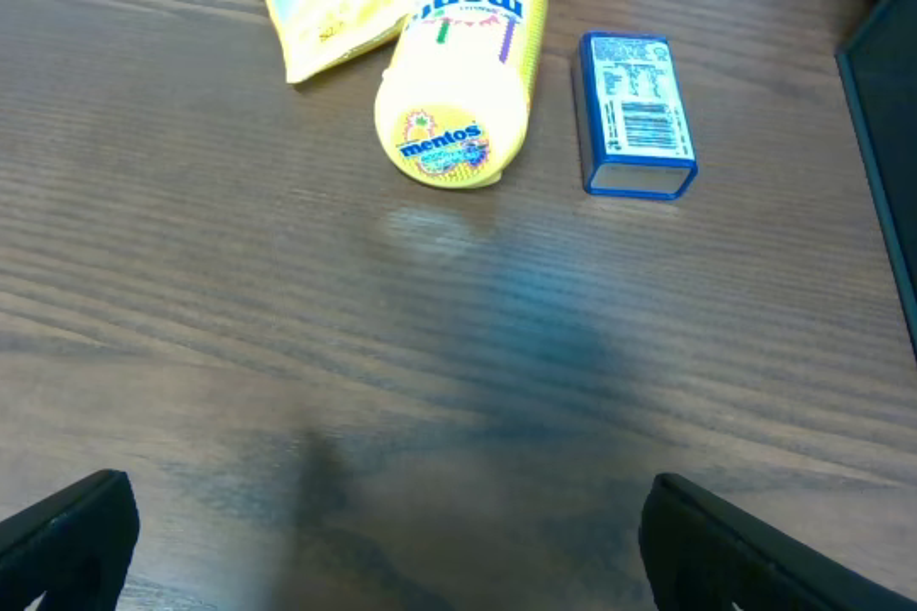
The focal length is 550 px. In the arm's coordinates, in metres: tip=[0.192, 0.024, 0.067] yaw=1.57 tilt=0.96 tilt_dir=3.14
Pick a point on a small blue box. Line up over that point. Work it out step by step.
Small blue box: pixel (639, 155)
Going straight down, the gripper lands at: (377, 548)
Gap right in the image ≈ 0.098 m
Gap up in the image ≈ 0.137 m
Image right, in the arm's axes = (cos(yaw), sin(yaw)) = (cos(1.57), sin(1.57)) = (0.001, 1.000)
Image up, in the arm's axes = (-sin(yaw), cos(yaw)) = (-1.000, 0.001)
Move = gap right × image right + gap up × image up = 0.098 × (0.001, 1.000) + 0.137 × (-1.000, 0.001) = (-0.137, 0.098) m
Goal = tip + move = (0.192, 0.024) + (-0.137, 0.098) = (0.055, 0.122) m
Distance to move = √((-0.137)² + 0.098²) = 0.168 m
Lined up before moving (within 0.02 m)? 0.168 ≥ 0.02, so no
